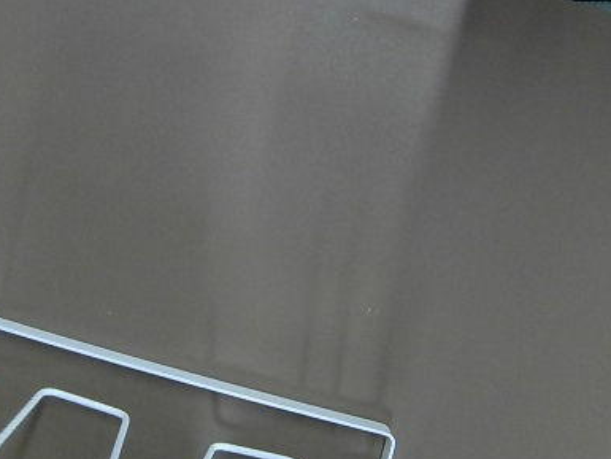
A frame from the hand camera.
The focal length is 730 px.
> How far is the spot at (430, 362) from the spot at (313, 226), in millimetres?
~91 mm
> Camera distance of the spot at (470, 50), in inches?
~14.4 in
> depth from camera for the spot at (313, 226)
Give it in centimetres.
~36.8 cm
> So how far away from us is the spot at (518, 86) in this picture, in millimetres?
~369 mm
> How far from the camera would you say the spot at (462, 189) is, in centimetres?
~37.0 cm
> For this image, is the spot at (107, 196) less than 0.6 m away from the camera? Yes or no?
Yes
